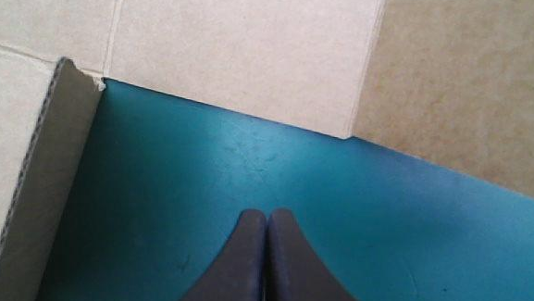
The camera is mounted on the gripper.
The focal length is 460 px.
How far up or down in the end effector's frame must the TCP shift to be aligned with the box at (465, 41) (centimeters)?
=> 4.9cm up
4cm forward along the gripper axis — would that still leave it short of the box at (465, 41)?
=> No
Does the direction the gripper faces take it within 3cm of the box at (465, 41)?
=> No
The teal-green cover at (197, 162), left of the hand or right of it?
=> Left
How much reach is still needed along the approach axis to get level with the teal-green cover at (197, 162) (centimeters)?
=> 6.1cm
